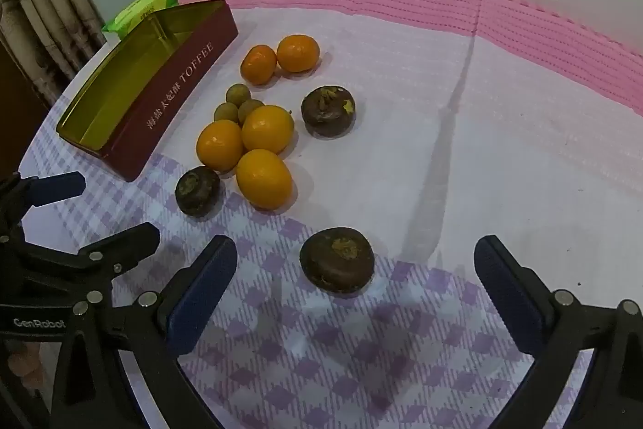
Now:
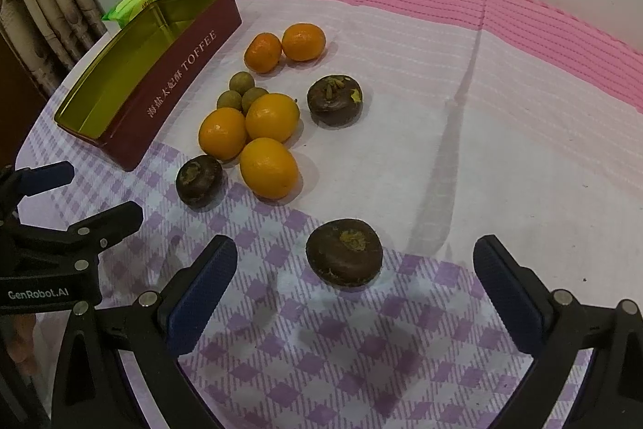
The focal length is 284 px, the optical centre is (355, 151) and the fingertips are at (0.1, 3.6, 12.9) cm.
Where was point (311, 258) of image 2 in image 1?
[305, 266]
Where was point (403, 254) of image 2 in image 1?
[395, 261]
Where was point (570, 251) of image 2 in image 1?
[567, 254]
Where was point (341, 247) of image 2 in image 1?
[333, 254]
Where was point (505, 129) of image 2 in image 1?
[499, 135]
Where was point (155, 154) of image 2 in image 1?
[155, 165]
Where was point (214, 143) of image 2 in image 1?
[211, 154]
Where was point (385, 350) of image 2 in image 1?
[378, 355]
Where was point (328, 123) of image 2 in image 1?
[322, 134]
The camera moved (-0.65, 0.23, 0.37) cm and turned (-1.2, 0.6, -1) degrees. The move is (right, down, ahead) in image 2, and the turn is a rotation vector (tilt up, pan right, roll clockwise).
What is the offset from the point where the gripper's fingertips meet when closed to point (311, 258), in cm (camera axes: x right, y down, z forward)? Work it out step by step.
Same point in image 1: (305, 266)
Lens distortion: too large to triangulate
Depth by eye ≈ 13.4 cm
Right of the camera ≈ -2.2 cm
Down from the camera ≈ 5.4 cm
Offset = (right, down, depth) - fingertips = (-2.2, 5.4, 13.4) - (0.1, 3.6, 12.9) = (-2.3, 1.8, 0.5) cm
Between the fingers? maybe
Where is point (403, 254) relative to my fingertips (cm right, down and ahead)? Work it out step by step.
Same point in image 1: (395, 261)
Lens distortion: small
Corrected for the turn = (395, 261) rotated by (1.2, -0.6, 1) degrees = (390, 255)
Parallax in x = 390 - 403 = -13 px
Pixels from centre = 390 - 355 = 35 px
Depth = (focal length * move right - pixels from centre * move ahead) / parallax = (284 * (-0.65) - 35 * 0.37) / (-13) = (-184.6 - 12.95) / (-13) = -197.55 / (-13) = 15.2 cm
Right of the camera ≈ 2.7 cm
Down from the camera ≈ 5.8 cm
Offset = (right, down, depth) - fingertips = (2.7, 5.8, 15.2) - (0.1, 3.6, 12.9) = (2.6, 2.2, 2.3) cm
Between the fingers? no
